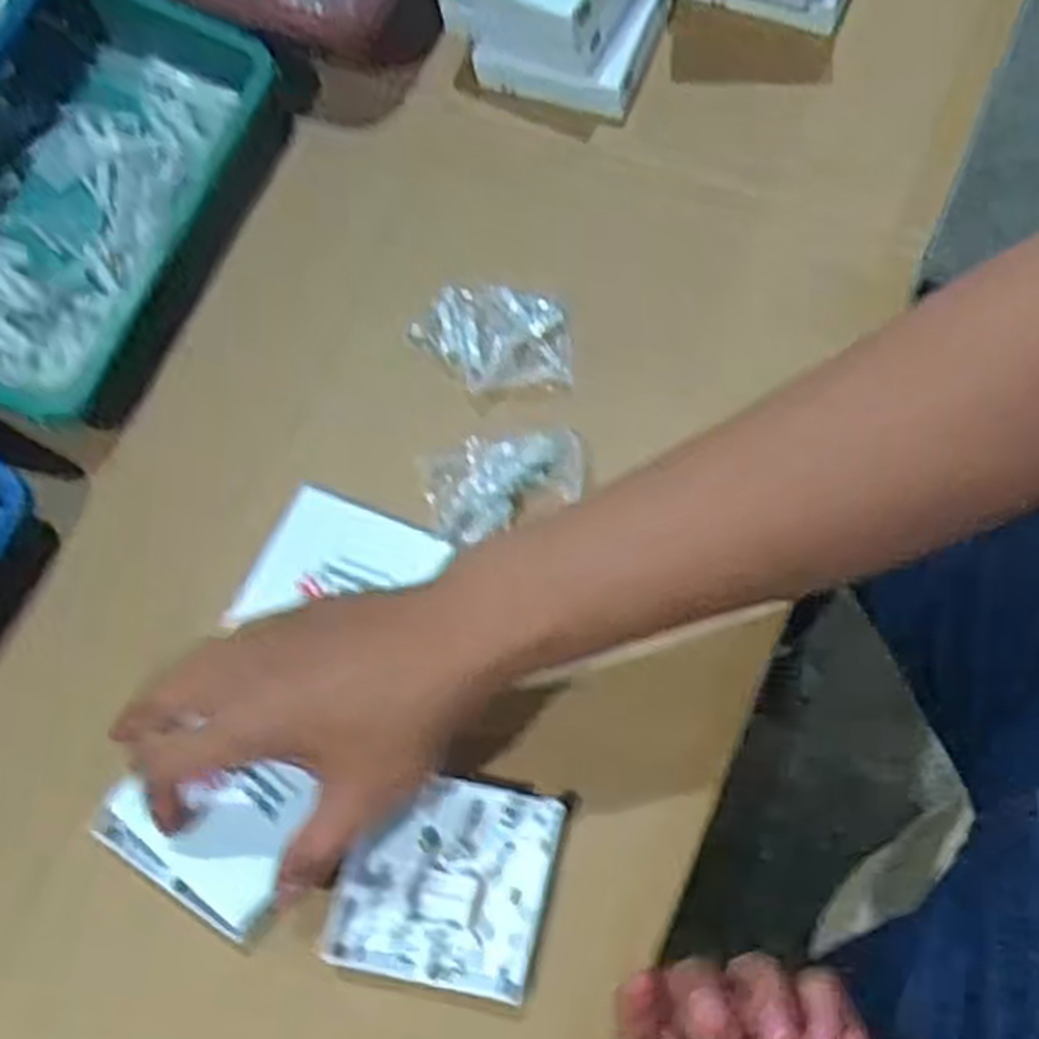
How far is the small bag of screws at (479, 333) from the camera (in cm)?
56.0
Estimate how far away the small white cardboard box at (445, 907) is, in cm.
47.8
